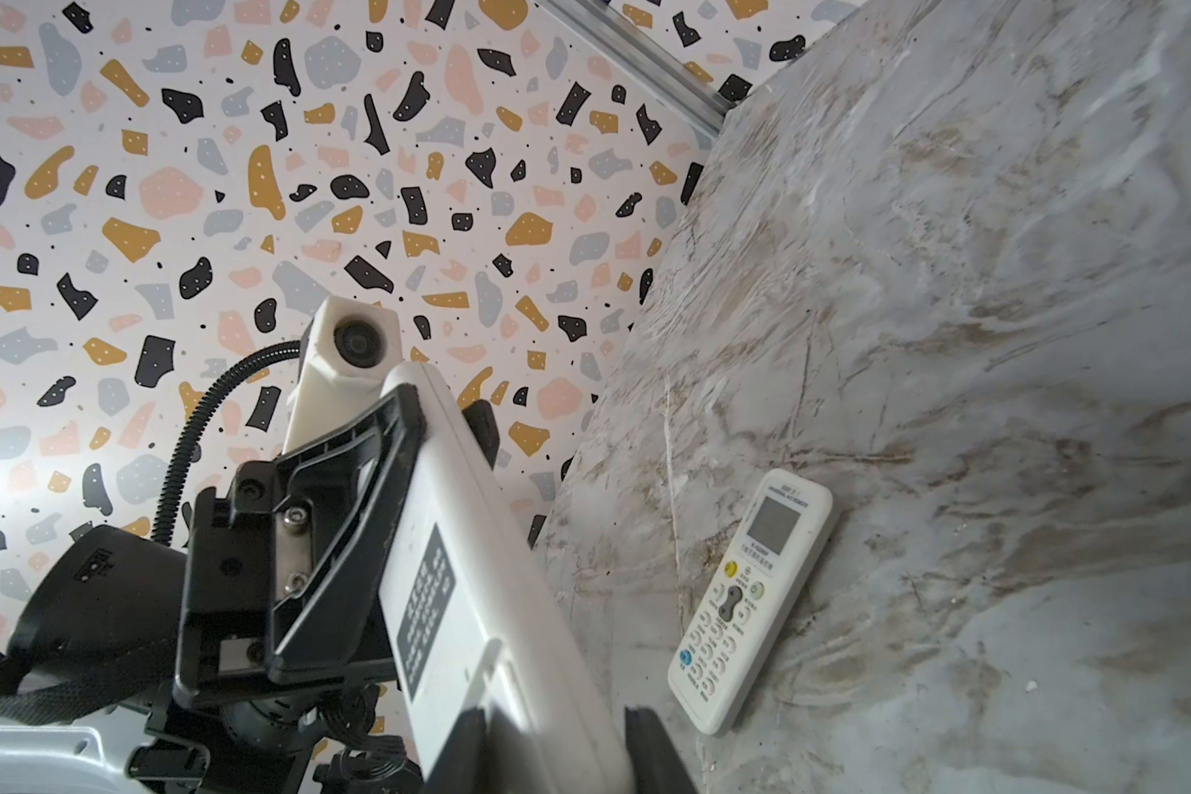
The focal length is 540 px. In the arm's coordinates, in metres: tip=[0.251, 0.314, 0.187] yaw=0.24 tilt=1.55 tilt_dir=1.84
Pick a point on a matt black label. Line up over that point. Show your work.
Matt black label: pixel (426, 612)
Going straight down, the gripper lands at: (550, 738)
Error right in the image ≈ -0.016 m
Error up in the image ≈ 0.030 m
Image right, in the arm's axes = (cos(yaw), sin(yaw)) = (cos(0.24), sin(0.24)) = (0.971, 0.238)
Image up, in the arm's axes = (-sin(yaw), cos(yaw)) = (-0.238, 0.971)
Move = error right * image right + error up * image up = -0.016 * (0.971, 0.238) + 0.030 * (-0.238, 0.971) = (-0.023, 0.025) m
Goal = tip + move = (0.251, 0.314) + (-0.023, 0.025) = (0.228, 0.339) m
Length of the move = sqrt((-0.023)^2 + 0.025^2) = 0.034 m
Lined up before moving (within 0.02 m)? 0.034 >= 0.02, so no
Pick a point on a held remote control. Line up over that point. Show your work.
Held remote control: pixel (514, 704)
Going straight down, the gripper lands at: (550, 738)
Error right in the image ≈ 0.007 m (measured parallel to the ground, though from here the point appears left of the landing spot)
Error up in the image ≈ -0.002 m
Image right, in the arm's axes = (cos(yaw), sin(yaw)) = (cos(0.24), sin(0.24)) = (0.971, 0.238)
Image up, in the arm's axes = (-sin(yaw), cos(yaw)) = (-0.238, 0.971)
Move = error right * image right + error up * image up = 0.007 * (0.971, 0.238) + (-0.002) * (-0.238, 0.971) = (0.007, 0.000) m
Goal = tip + move = (0.251, 0.314) + (0.007, 0.000) = (0.258, 0.314) m
Length of the move = sqrt(0.007^2 + 0.000^2) = 0.007 m
Lined up before moving (within 0.02 m)? 0.007 < 0.02, so yes
